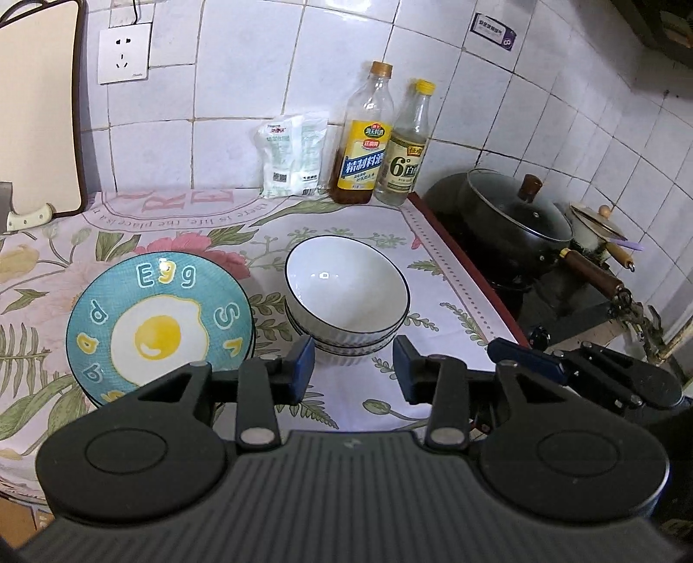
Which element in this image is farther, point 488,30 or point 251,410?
point 488,30

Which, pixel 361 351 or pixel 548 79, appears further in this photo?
pixel 548 79

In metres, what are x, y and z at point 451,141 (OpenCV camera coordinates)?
(0.217, -0.275, 0.624)

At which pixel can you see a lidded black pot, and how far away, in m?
[516,217], 0.499 m

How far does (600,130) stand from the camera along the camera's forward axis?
2.396 ft

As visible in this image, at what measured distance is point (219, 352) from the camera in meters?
0.284

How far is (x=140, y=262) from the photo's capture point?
312mm

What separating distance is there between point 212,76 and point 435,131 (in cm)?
42.9

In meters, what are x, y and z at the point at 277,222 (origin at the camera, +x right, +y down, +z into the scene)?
(-0.109, -0.076, 0.491)

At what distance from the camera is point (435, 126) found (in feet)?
1.929

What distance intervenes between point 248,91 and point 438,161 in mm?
410

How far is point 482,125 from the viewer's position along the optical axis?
0.614m

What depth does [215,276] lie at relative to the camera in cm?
32.9

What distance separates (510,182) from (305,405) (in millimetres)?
561

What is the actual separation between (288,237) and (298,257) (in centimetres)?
18.2

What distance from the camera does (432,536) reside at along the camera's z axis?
3.6cm

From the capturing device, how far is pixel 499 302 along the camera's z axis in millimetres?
475

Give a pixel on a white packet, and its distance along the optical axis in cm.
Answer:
(295,154), 50.1 cm

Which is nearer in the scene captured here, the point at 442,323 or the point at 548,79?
the point at 442,323
